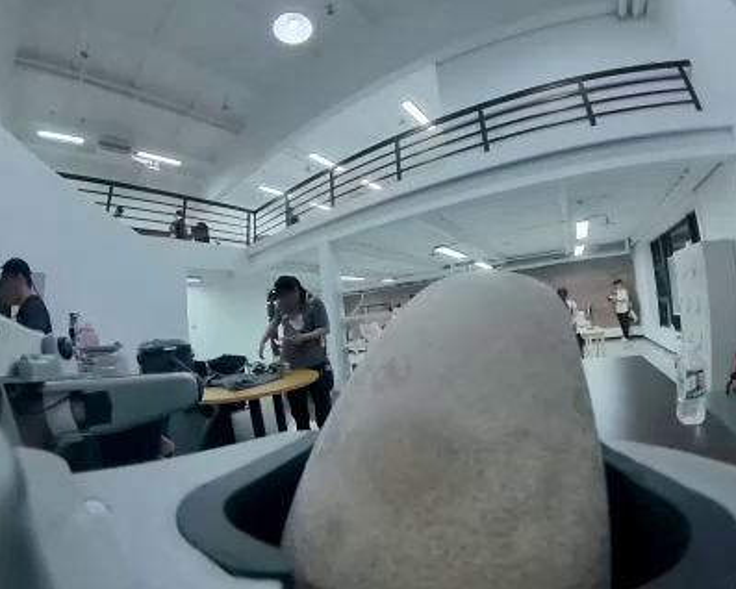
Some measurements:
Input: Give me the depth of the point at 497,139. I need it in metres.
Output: 2.90
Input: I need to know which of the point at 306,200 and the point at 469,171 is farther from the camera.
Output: point at 306,200
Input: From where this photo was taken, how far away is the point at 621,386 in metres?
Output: 0.78
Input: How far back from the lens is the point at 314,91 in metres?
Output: 4.77
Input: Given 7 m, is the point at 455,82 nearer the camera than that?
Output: yes
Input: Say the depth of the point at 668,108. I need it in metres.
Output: 1.58
